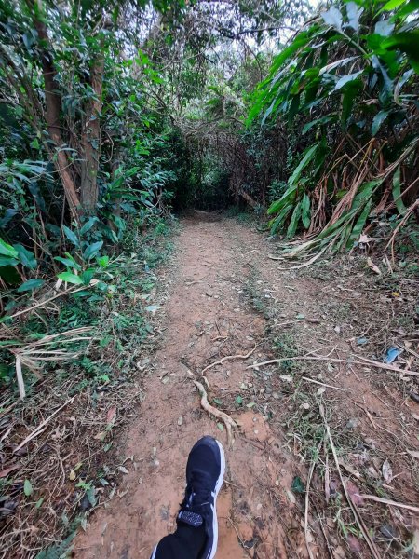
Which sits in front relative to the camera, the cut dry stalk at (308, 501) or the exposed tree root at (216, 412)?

It looks like the cut dry stalk is nearer.

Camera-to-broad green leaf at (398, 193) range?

I'd estimate 2.36 m.

